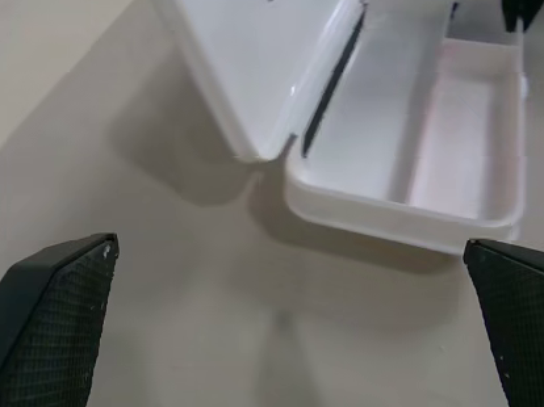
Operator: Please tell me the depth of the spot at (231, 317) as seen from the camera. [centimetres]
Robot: 19.9 centimetres
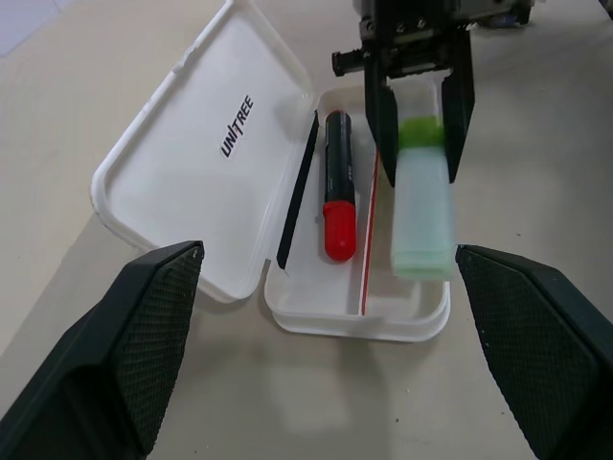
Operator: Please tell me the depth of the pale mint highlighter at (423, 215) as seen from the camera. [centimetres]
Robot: 17.9 centimetres
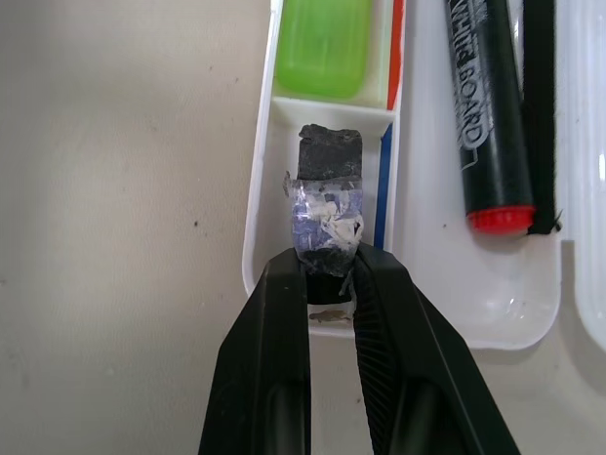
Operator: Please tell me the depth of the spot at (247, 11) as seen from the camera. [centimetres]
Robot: 13.1 centimetres
